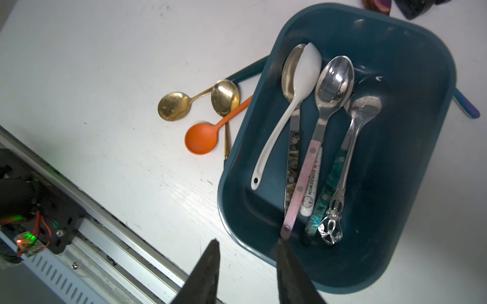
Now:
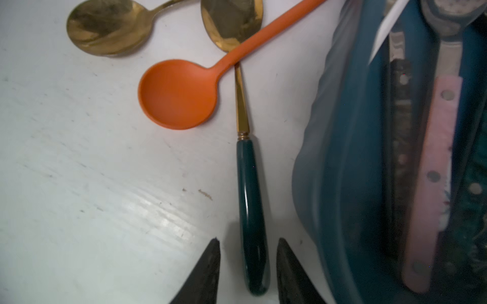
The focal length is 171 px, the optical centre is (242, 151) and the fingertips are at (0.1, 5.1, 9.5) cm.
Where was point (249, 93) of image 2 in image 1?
[231, 136]
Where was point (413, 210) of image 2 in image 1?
[290, 203]
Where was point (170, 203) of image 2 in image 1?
[195, 185]
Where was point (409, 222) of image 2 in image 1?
[288, 209]
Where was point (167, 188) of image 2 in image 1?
[194, 178]
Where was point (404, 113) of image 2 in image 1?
[294, 157]
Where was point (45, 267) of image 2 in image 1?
[146, 206]
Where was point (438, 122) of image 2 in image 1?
[306, 163]
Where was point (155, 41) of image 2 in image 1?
[191, 112]
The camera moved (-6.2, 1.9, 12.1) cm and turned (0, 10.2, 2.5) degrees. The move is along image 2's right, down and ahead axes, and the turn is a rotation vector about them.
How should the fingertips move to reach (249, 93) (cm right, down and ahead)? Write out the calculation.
In image 1: (231, 136)
Lens distortion: small
Corrected for the turn = (231, 136) rotated by (0, -10.2, -2.5) degrees = (199, 137)
Shift in x = 199 - 249 = -50 px
Pixels from centre = 199 - 242 = -43 px
Depth = (focal length · move right - pixels from centre · move ahead) / shift = (171 · (-6.2) - (-43) · 12.1) / (-50) = (-1060.2 - (-520.3)) / (-50) = -539.9 / (-50) = 10.8 cm
Right of the camera ≈ 0.4 cm
Down from the camera ≈ -3.4 cm
From the fingertips = (right, down, depth) - fingertips = (0.4, -3.4, 10.8) - (0.1, 5.1, 9.5) = (0.3, -8.5, 1.3) cm
Between the fingers? no
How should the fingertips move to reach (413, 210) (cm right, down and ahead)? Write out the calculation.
In image 1: (290, 203)
Lens distortion: small
Corrected for the turn = (290, 203) rotated by (0, -10.2, -2.5) degrees = (261, 200)
Shift in x = 261 - 413 = -152 px
Pixels from centre = 261 - 242 = 19 px
Depth = (focal length · move right - pixels from centre · move ahead) / shift = (171 · (-6.2) - 19 · 12.1) / (-152) = (-1060.2 - 229.9) / (-152) = -1290.1 / (-152) = 8.5 cm
Right of the camera = (x - centre x) · depth / focal length = (413 - 242) · 8.5 / 171 = 8.5 cm
Down from the camera = (y - centre y) · depth / focal length = (210 - 151) · 8.5 / 171 = 2.9 cm
From the fingertips = (right, down, depth) - fingertips = (8.5, 2.9, 8.5) - (0.1, 5.1, 9.5) = (8.4, -2.2, -1.0) cm
Between the fingers? no
